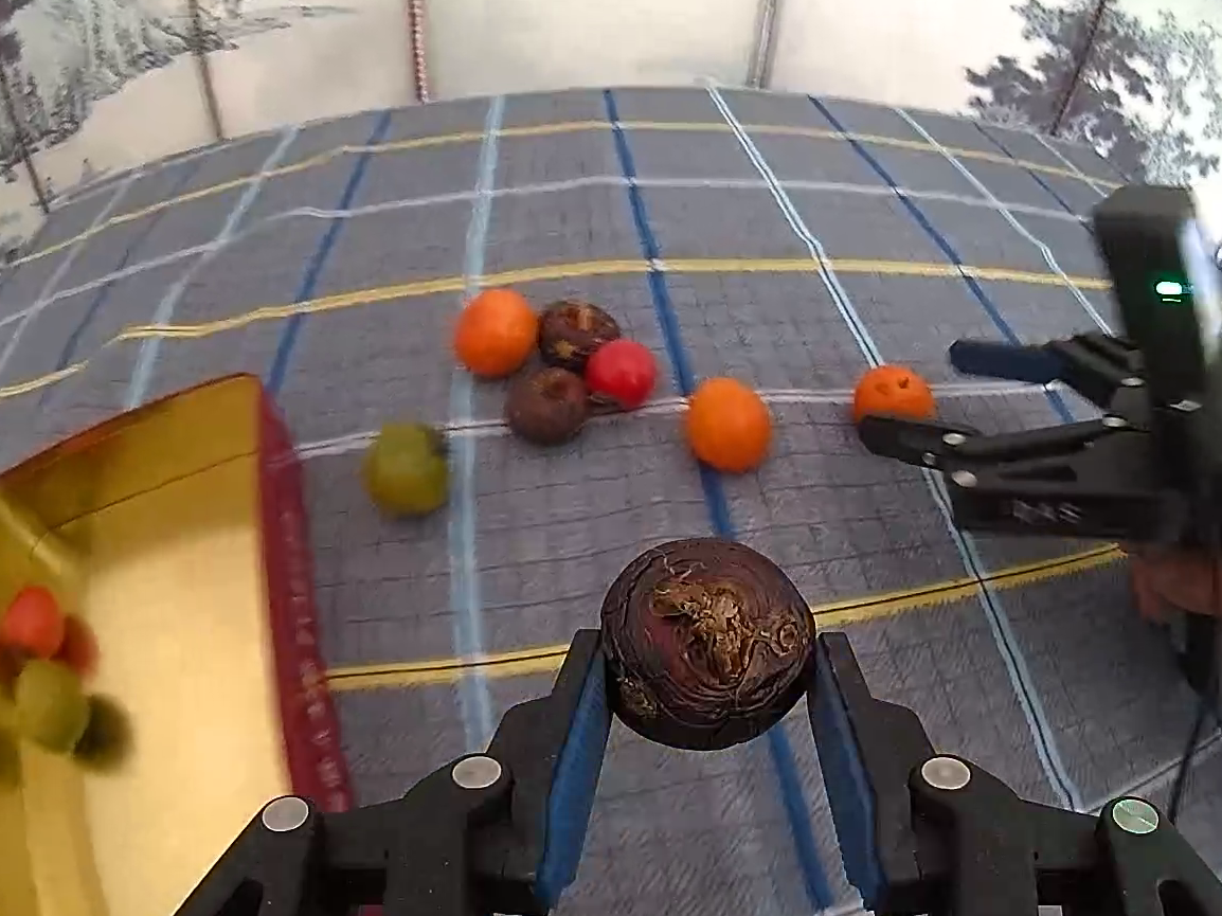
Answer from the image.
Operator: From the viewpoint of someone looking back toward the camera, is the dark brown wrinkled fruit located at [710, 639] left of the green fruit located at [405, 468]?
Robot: yes
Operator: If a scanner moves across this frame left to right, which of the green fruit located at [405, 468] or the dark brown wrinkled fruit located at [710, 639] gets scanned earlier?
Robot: the green fruit
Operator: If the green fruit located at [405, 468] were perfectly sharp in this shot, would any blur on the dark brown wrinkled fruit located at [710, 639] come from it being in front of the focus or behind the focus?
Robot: in front of the focus
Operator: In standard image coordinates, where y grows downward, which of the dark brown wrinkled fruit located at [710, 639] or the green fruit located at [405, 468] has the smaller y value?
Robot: the green fruit
